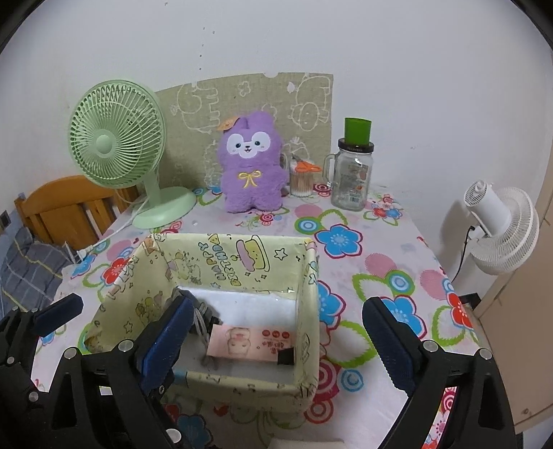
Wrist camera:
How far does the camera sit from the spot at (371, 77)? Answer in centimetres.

Around 40.8cm

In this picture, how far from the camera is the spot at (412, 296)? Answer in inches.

Around 10.3in

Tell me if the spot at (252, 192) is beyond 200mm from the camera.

Yes

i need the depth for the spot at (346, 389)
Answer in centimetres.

Around 17.3cm

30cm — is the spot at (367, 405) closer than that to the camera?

Yes

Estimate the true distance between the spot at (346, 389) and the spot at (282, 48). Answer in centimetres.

Around 60.7cm

